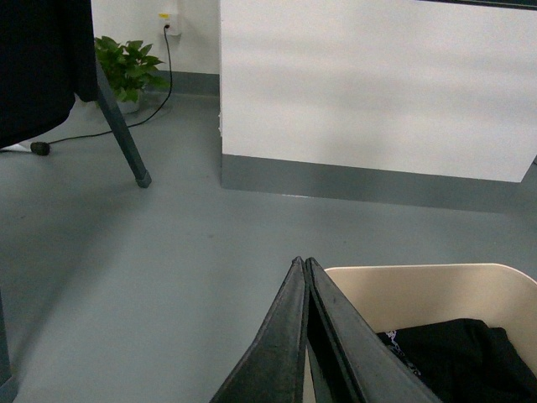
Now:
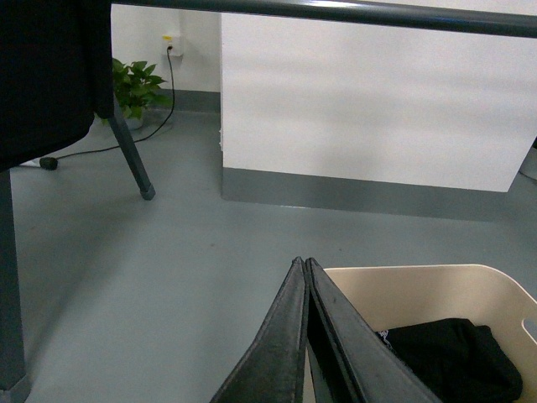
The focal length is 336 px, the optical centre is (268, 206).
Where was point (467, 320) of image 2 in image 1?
[481, 321]
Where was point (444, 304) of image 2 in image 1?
[456, 304]
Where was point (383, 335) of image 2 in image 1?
[391, 336]
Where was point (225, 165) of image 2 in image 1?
[224, 152]
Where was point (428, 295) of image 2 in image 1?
[439, 294]
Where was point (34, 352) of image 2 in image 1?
[22, 350]
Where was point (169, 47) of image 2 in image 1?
[167, 26]
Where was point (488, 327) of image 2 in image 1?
[504, 330]
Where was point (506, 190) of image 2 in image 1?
[519, 180]
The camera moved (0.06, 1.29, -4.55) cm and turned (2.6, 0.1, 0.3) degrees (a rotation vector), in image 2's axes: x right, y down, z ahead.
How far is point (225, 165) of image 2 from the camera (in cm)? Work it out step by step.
In image 1: (224, 152)
Lens distortion: small
With the camera's turn undone = (224, 152) rotated by (-2.6, -0.1, -0.3) degrees = (223, 168)
Parallax in y = 168 - 165 = 3 px, too small to triangulate
Depth ≈ 104.0 cm
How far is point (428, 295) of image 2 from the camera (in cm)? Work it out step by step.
In image 1: (439, 294)
Lens distortion: small
With the camera's turn undone = (439, 294) rotated by (-2.6, -0.1, -0.3) degrees = (441, 310)
Parallax in y = 310 - 295 = 15 px
Pixels from centre = 310 - 206 = 104 px
Depth = (focal length × move down - pixels from centre × move ahead) / parallax = (336 × 1.29 - 104 × (-4.55)) / 15 = (433.44 - (-473.2)) / 15 = 906.64 / 15 = 60.4 cm
